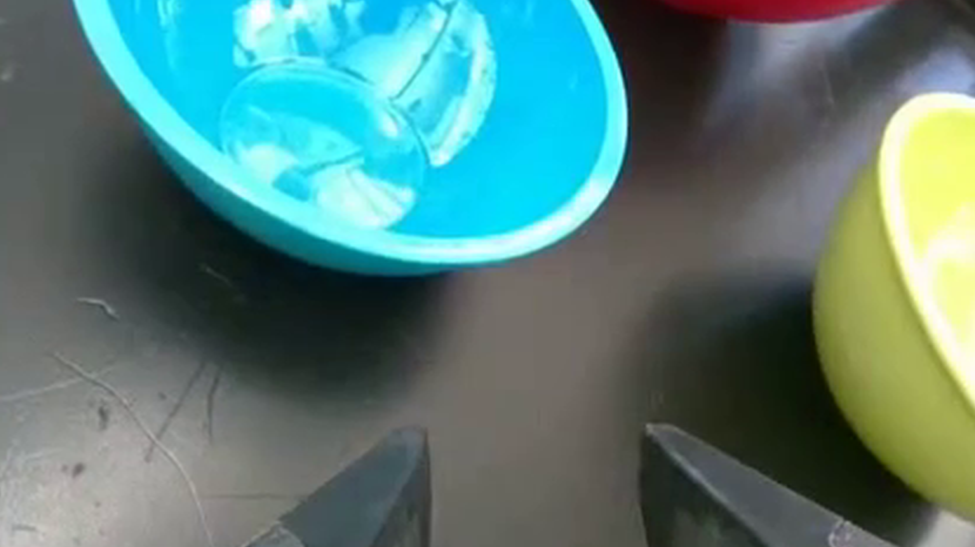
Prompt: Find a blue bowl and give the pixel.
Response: [341, 92]

